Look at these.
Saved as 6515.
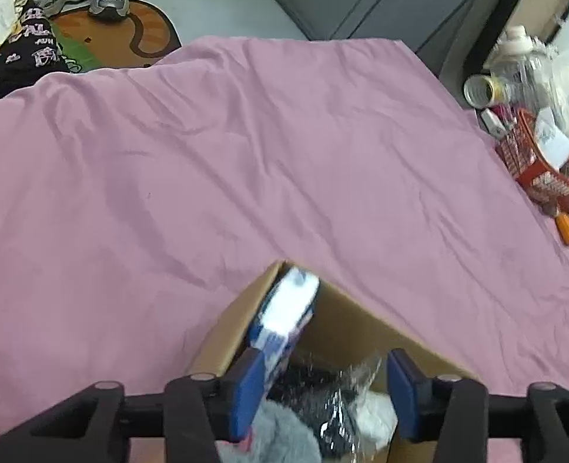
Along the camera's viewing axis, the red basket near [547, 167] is 532 millimetres out.
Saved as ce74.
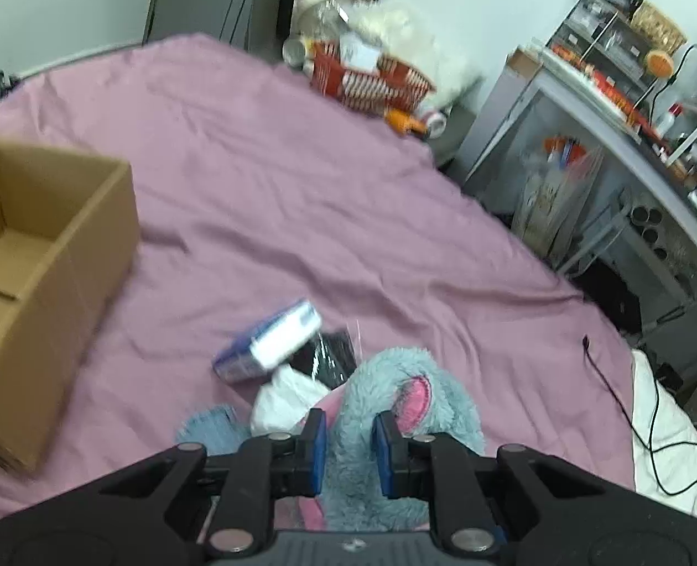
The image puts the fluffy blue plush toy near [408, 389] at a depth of 151 millimetres.
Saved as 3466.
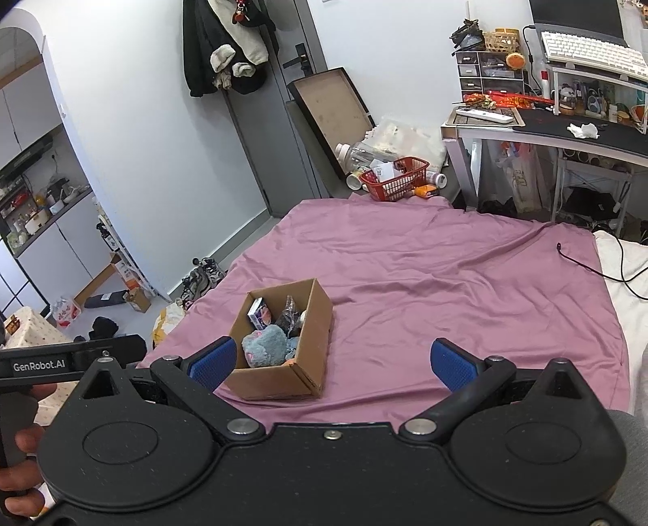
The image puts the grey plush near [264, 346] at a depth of 474 millimetres.
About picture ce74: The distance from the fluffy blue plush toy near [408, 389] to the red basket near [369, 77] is 562 millimetres.
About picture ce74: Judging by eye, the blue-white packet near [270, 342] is 221 millimetres from the camera.
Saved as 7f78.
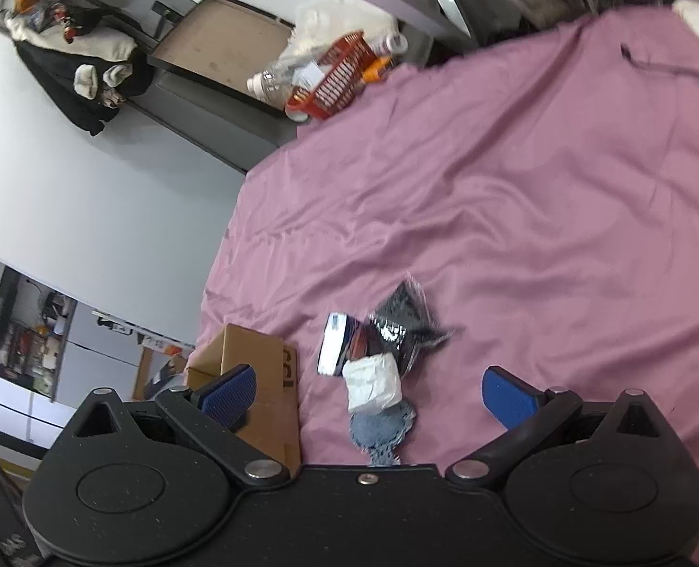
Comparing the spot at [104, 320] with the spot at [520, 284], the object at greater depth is the spot at [104, 320].
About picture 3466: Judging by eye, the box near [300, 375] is 399 millimetres from the camera.
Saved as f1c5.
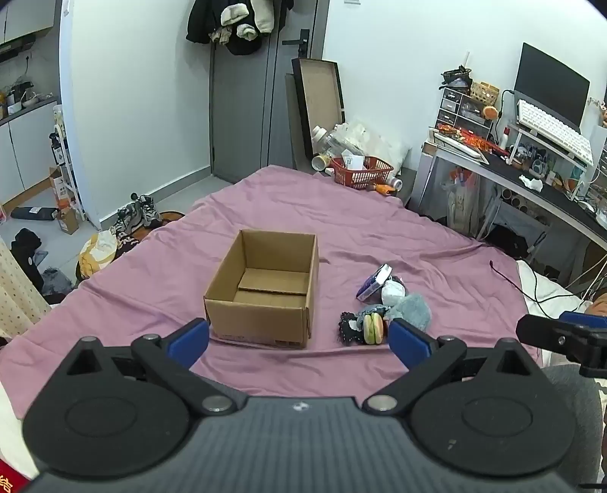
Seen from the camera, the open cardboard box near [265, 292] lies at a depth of 529 millimetres.
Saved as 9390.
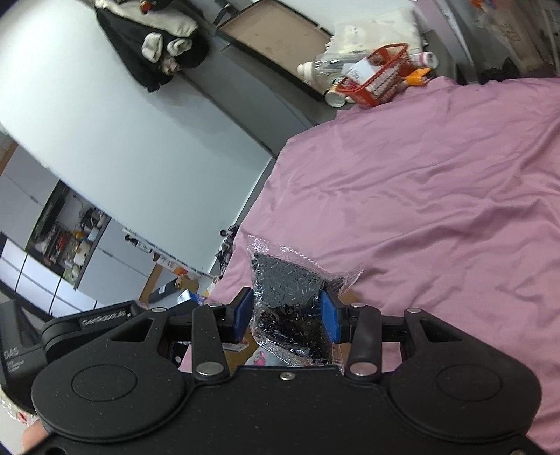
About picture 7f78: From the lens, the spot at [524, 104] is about 289 millimetres away.
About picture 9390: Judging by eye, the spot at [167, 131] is 1313 millimetres from the camera.
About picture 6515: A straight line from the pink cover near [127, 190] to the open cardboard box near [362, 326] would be 194 millimetres long.
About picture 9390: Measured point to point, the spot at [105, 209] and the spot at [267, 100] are 1070 millimetres apart.
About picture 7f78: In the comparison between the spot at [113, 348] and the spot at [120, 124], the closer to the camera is the spot at [120, 124].
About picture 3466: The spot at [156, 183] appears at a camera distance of 1372 millimetres.
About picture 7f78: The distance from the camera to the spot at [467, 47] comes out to 576 millimetres.
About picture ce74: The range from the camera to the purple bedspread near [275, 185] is 411 millimetres.
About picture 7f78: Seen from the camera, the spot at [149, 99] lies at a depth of 1258 millimetres.
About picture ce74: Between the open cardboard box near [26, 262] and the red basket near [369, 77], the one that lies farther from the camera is the red basket.
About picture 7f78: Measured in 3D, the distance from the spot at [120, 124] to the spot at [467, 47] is 1504 millimetres.
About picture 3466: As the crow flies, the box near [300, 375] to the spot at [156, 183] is 1450 millimetres.
